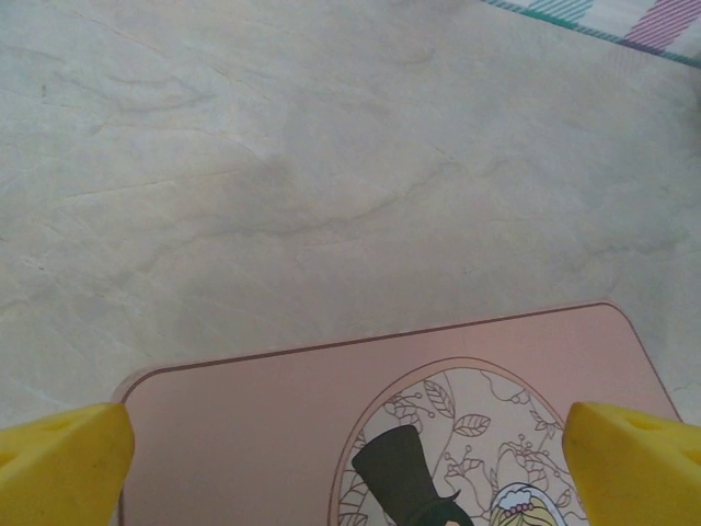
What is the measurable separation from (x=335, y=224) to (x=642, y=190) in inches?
13.82

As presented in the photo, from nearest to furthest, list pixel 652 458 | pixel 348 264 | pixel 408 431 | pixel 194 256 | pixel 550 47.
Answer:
pixel 652 458 → pixel 408 431 → pixel 194 256 → pixel 348 264 → pixel 550 47

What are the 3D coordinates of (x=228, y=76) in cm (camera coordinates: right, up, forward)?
(-8.9, 14.5, 33.0)

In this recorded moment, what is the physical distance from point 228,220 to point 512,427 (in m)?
0.197

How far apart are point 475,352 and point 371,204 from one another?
160 mm

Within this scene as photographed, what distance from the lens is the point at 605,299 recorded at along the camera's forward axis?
35.0 centimetres

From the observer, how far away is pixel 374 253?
0.297 meters

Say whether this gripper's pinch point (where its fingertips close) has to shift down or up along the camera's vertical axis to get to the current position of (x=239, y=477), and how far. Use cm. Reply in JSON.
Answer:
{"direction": "down", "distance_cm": 3.2}

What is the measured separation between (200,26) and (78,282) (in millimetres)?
235

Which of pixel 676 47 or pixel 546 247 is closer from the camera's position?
pixel 546 247

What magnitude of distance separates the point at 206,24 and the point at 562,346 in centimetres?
35.0

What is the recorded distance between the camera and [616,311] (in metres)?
0.224

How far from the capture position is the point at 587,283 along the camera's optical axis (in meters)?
0.352

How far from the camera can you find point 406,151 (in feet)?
1.162

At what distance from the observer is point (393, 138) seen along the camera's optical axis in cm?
35.6

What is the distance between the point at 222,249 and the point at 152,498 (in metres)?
0.159

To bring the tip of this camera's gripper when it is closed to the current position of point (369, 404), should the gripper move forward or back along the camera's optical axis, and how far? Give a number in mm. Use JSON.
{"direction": "forward", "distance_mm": 66}

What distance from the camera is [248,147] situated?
30.5cm

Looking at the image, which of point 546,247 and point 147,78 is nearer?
point 147,78

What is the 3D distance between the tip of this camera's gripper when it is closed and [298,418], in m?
0.061

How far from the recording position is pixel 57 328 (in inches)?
8.43

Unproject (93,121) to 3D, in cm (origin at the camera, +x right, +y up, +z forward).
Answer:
(-16.1, 9.2, 27.4)

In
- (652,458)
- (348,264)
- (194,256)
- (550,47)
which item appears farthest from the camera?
(550,47)

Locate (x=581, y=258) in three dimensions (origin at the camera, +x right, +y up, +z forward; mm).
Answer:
(201, 5, 364)

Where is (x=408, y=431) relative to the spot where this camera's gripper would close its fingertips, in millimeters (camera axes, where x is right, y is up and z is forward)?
(23, -27, 66)

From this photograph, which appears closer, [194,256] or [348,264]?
[194,256]

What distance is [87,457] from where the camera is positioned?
0.078 meters
